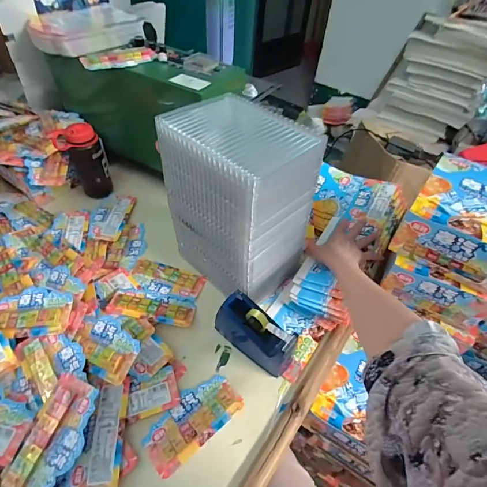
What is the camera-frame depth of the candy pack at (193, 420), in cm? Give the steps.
Edge pixels: (150, 459), (229, 384)
True span across the line of sight: about 16.1 cm
Apparent span = sqrt((229 - 150)^2 + (459 - 384)^2) = 109 px
Focal length: about 330 px
Depth = focal length * true span / apparent span = 330 * 16.1 / 109 = 48.7 cm
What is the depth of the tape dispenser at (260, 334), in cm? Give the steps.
Edge pixels: (220, 306), (290, 362)
True span across the line of sight: about 14.6 cm
Apparent span = sqrt((290 - 220)^2 + (362 - 306)^2) = 90 px
Depth = focal length * true span / apparent span = 330 * 14.6 / 90 = 53.5 cm
